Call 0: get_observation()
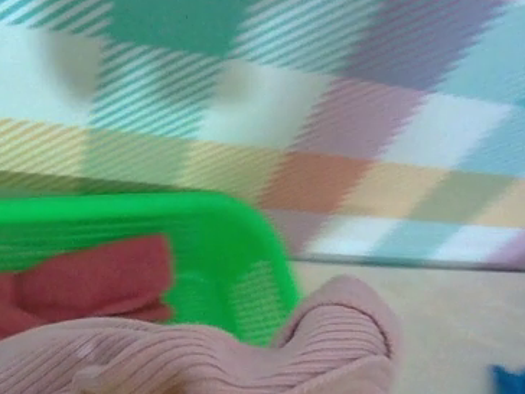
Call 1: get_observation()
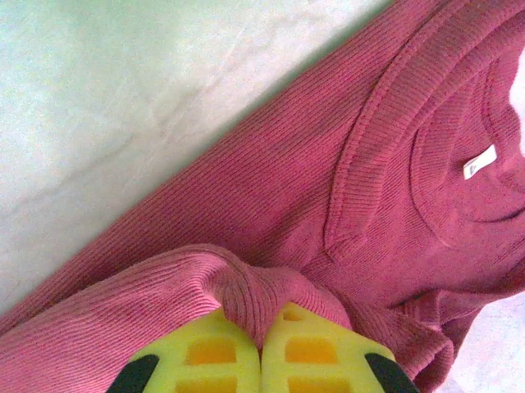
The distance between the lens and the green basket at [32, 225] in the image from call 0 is 457 mm.
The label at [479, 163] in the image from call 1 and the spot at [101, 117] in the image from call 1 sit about 187 mm from each other.
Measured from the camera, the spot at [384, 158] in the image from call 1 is 140 mm away.
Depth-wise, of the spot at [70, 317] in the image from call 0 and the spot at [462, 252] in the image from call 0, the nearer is the spot at [70, 317] in the image from call 0.
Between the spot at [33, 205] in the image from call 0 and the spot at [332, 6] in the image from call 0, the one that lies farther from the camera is the spot at [33, 205] in the image from call 0.
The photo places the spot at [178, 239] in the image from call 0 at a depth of 547 mm.
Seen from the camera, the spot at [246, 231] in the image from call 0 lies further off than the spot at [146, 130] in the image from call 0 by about 80 mm.
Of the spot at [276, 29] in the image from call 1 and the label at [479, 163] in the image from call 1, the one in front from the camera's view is the spot at [276, 29] in the image from call 1.
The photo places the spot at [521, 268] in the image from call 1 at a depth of 233 mm.
